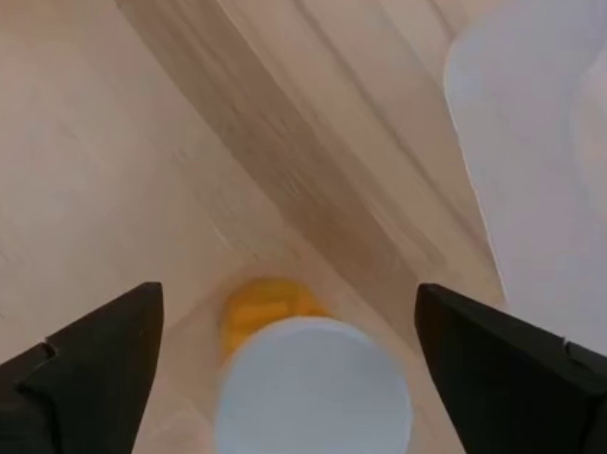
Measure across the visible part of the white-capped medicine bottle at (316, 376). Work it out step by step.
Real size ≈ 4.0 cm
Endpoints: (224, 376), (404, 376)
Size in the image = 404 - 224 = 180 px
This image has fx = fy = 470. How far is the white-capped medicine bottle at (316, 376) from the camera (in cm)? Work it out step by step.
Depth = focal length * real size / size in the image = 470 * 4.0 / 180 = 10.4 cm
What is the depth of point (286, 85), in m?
0.161
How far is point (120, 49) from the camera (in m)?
0.155
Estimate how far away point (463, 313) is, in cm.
8.7
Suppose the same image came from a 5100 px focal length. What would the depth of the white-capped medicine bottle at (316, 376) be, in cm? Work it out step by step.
Depth = focal length * real size / size in the image = 5100 * 4.0 / 180 = 113.3 cm
